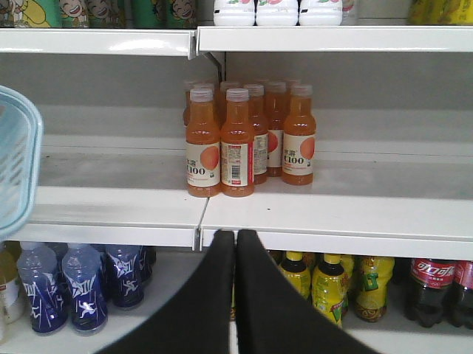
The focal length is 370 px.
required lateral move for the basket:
left
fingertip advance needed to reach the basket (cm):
30.0
